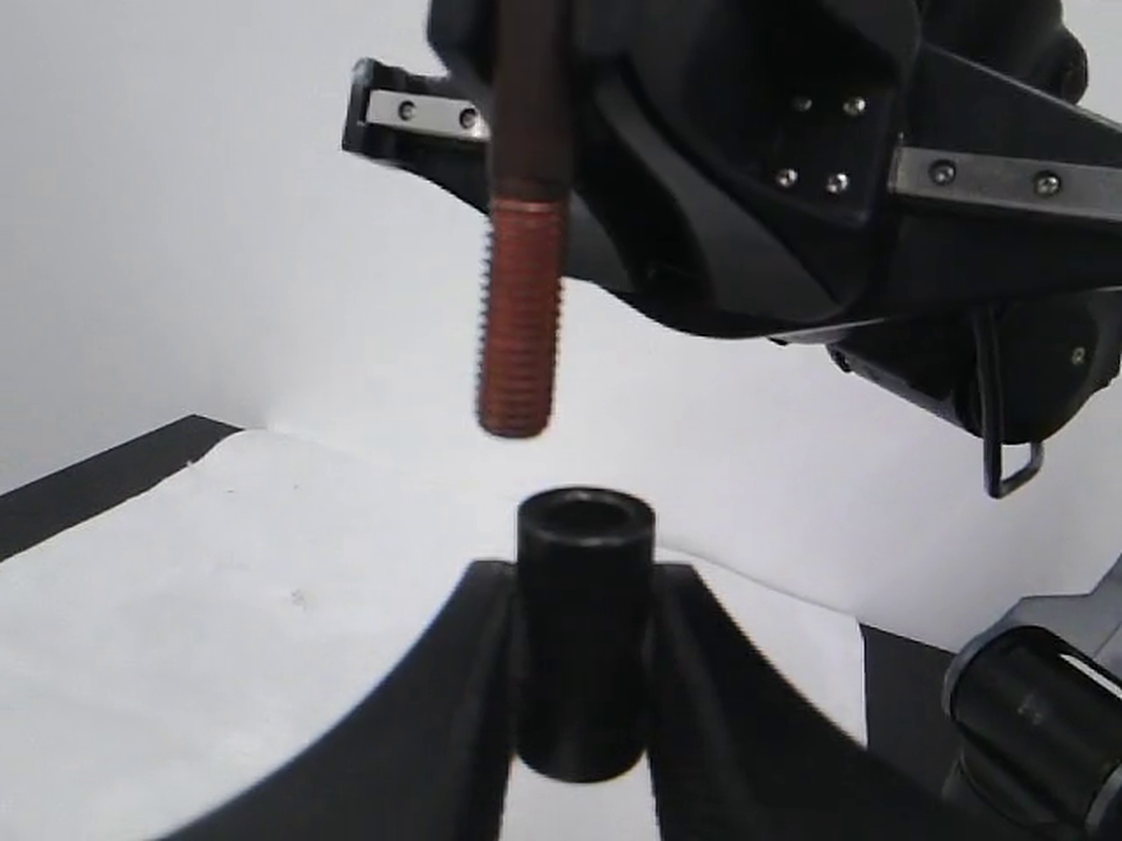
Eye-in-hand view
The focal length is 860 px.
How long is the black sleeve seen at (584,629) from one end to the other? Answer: 4 centimetres
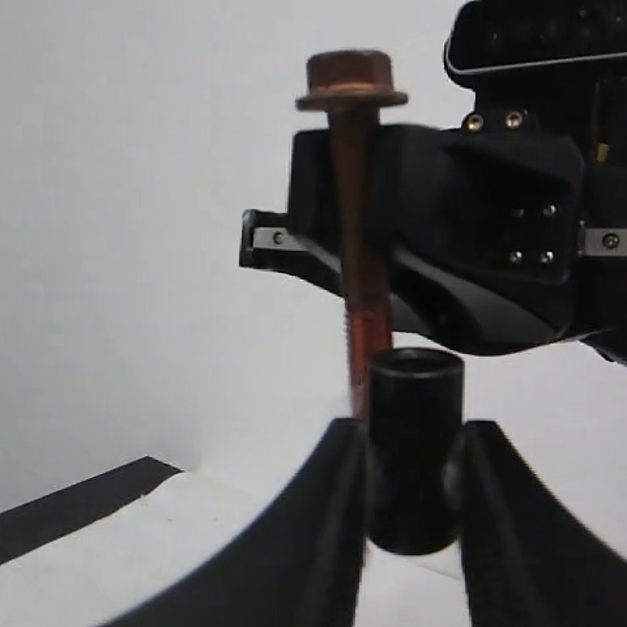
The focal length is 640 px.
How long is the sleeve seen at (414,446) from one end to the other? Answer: 3 centimetres
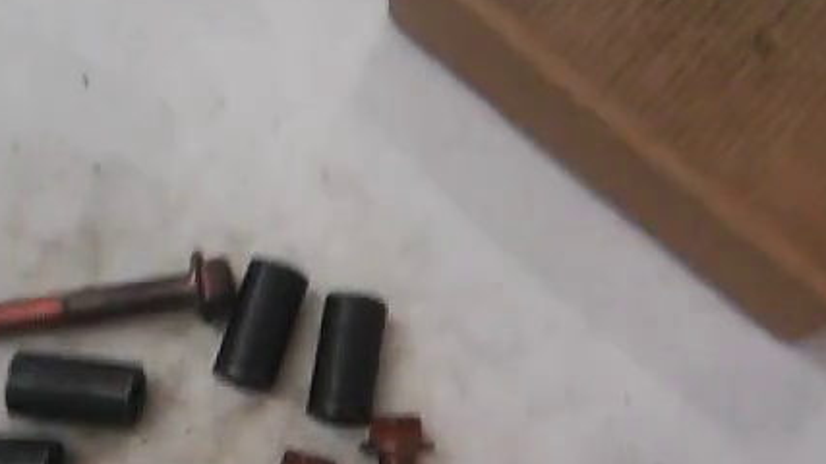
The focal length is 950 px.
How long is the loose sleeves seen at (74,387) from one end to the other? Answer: 4 centimetres
